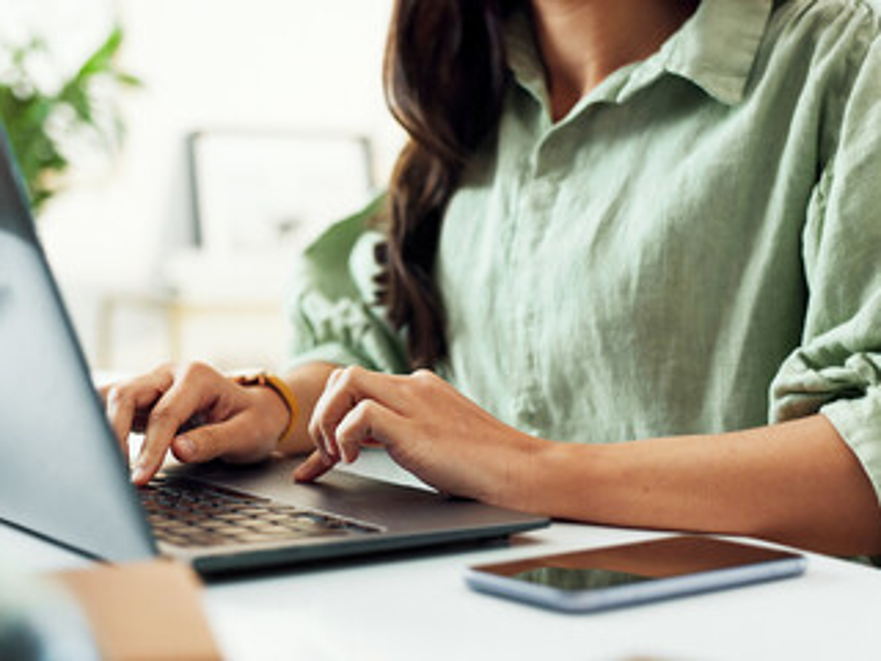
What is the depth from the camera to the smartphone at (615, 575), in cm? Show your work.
Edge pixels: (492, 597), (797, 554)
Physical span across the line of sight ≈ 13.0 cm
Apparent span = √((797 − 492)² + (597 − 554)²) = 308 px
Focal length ≈ 1220 px
Distance from the camera = focal length × physical span ÷ apparent span = 1220 × 13.0 ÷ 308 = 51.5 cm
